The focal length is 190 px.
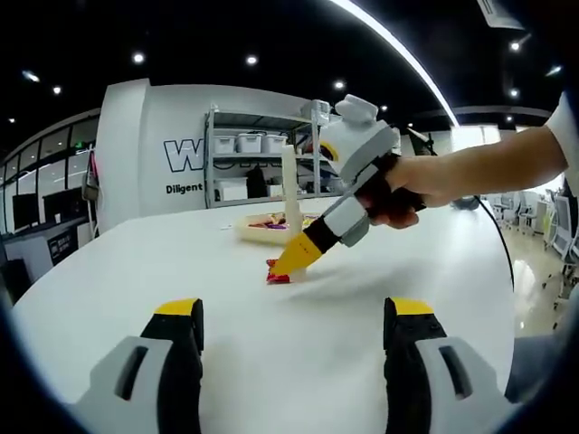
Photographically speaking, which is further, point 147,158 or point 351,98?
point 147,158

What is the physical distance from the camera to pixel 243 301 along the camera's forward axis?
0.17 m

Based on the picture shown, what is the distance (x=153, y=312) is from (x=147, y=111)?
2.97m

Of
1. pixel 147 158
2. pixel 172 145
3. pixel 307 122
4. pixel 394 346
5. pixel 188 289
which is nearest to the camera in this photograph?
pixel 394 346

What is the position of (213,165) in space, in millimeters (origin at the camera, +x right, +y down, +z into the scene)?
(-1143, -715, 2521)

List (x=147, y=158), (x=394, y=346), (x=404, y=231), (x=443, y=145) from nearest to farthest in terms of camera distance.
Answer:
(x=394, y=346) < (x=404, y=231) < (x=147, y=158) < (x=443, y=145)

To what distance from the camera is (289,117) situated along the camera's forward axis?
2.43 metres

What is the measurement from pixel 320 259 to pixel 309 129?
10.058ft

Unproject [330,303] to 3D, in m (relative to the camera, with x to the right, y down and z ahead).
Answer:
(0.036, 0.084, 0.166)

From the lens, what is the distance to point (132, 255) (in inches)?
10.71

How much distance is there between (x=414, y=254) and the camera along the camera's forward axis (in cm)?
25.5

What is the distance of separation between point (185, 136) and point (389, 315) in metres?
2.90

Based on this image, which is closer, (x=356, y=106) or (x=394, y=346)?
(x=394, y=346)

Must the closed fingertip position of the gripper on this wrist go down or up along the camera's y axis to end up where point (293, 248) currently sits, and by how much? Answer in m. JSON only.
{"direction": "up", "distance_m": 0.023}

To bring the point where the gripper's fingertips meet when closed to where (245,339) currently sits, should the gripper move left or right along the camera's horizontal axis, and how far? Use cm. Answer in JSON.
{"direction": "left", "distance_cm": 3.4}

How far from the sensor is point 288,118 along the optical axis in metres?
2.43

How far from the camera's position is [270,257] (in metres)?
0.29

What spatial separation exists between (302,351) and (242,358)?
4.3cm

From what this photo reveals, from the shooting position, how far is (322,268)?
0.803 ft

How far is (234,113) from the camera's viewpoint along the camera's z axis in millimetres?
2022

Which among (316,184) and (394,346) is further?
(316,184)

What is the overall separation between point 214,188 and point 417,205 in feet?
8.17

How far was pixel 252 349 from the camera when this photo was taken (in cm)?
11.0

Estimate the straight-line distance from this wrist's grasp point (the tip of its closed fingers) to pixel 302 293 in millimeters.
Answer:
72

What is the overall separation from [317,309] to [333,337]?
40 millimetres

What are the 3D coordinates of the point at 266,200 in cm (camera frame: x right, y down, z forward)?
(-34.6, -19.7, 244.9)

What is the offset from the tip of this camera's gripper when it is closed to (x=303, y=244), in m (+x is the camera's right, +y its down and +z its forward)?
(0.011, -0.026, 0.035)
